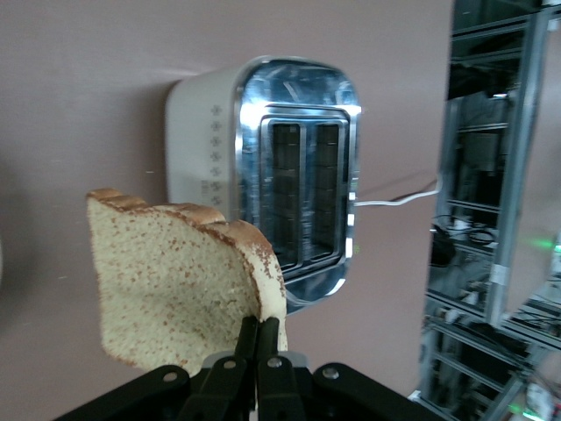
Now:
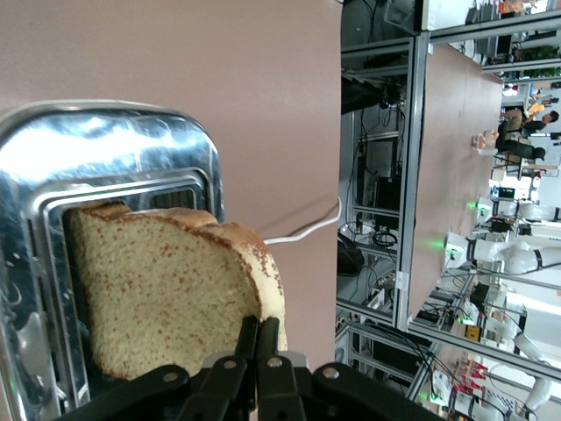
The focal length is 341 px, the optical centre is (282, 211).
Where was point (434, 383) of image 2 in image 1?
[529, 397]
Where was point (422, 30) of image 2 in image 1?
[543, 6]
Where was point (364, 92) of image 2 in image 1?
[469, 77]
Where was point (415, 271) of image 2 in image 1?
[516, 267]
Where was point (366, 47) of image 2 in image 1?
[475, 29]
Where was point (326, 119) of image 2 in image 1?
[431, 97]
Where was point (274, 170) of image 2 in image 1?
[380, 140]
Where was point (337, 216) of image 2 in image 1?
[434, 190]
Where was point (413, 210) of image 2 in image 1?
[519, 200]
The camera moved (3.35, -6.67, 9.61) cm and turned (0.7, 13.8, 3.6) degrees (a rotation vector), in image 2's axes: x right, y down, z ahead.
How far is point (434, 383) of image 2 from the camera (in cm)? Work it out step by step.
Match in image 1: (529, 397)
Lens distortion: small
Corrected for the turn = (529, 397) rotated by (-0.7, -13.8, -3.6) degrees = (431, 366)
Disparity in y = 366 − 383 = -17 px
Pixels from centre = 366 − 211 = 155 px
Depth = (focal length × move down − pixels from centre × move ahead) / disparity = (341 × (-6.67) − 155 × 9.61) / (-17) = (-2274.47 − 1489.55) / (-17) = -3764.02 / (-17) = 221.4 cm
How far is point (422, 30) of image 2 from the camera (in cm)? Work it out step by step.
Match in image 1: (543, 6)
Lens distortion: small
Corrected for the turn = (543, 6) rotated by (-0.7, -13.8, -3.6) degrees = (419, 26)
Disparity in y = 26 − 30 = -4 px, too small to triangulate
Estimated depth ≈ 117.5 cm
